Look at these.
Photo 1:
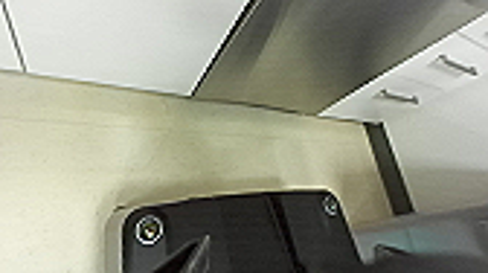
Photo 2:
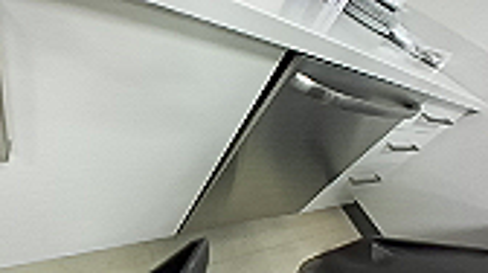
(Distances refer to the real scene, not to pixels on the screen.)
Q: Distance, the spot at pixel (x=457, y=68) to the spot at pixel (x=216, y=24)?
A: 126.8 centimetres
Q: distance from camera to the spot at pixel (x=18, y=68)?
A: 35.3 centimetres
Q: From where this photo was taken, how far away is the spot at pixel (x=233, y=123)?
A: 59.1 centimetres
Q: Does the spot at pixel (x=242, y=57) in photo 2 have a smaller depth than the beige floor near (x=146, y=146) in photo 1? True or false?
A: True
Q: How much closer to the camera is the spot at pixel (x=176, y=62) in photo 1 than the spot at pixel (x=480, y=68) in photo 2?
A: 33.8 centimetres
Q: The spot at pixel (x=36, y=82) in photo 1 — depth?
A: 81.7 centimetres
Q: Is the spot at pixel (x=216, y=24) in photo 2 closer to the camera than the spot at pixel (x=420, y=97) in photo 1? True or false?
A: True
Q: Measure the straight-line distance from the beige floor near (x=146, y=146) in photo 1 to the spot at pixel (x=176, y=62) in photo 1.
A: 31.9 centimetres
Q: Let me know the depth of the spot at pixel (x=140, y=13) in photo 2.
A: 34.9 centimetres
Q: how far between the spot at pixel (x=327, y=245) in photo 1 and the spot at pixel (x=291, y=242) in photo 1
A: 11.8 centimetres
